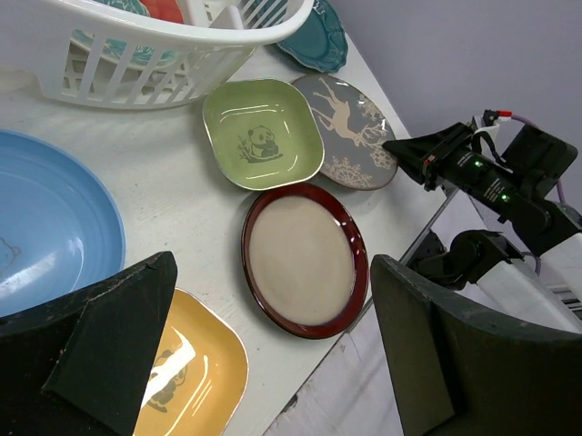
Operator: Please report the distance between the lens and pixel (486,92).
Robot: Estimated at 65.9 centimetres.
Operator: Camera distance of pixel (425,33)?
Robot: About 66.8 centimetres.
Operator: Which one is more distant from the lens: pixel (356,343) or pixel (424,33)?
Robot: Probably pixel (424,33).
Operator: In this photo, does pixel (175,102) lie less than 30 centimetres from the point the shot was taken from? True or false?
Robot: False
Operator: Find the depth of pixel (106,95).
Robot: 34.0 centimetres or so.
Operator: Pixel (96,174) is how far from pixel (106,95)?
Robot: Roughly 7.7 centimetres.
